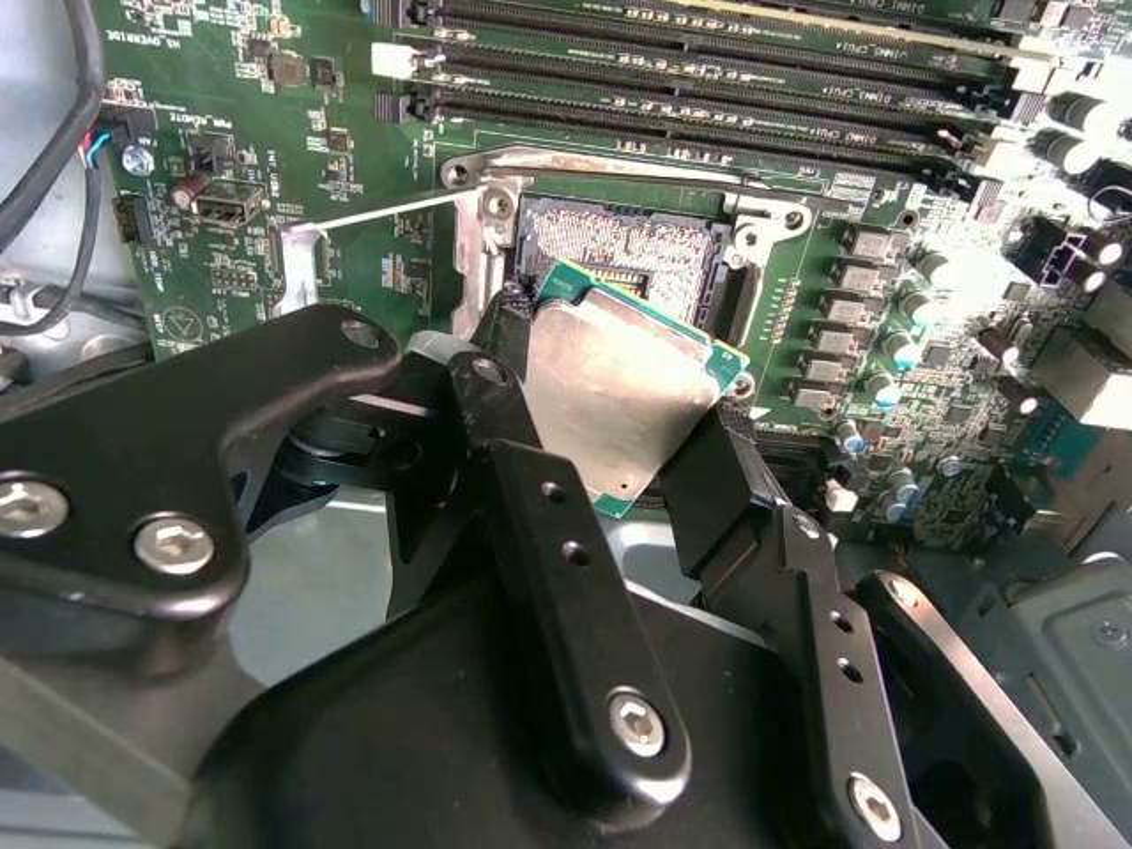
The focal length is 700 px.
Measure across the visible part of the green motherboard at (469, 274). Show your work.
Real span ≈ 27.5 cm
Edge pixels: (137, 274), (1079, 274)
Span in the image = 1079 − 137 = 942 px
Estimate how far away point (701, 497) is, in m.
0.137
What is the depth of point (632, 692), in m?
0.067
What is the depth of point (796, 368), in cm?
22.4
